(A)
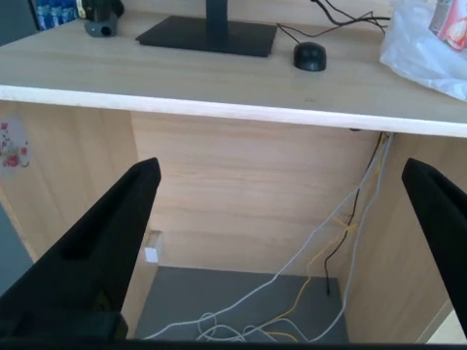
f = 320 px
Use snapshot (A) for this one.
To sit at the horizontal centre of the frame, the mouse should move left.
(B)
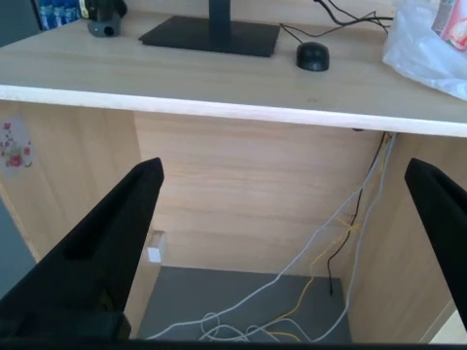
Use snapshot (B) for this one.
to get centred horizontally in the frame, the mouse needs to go left.
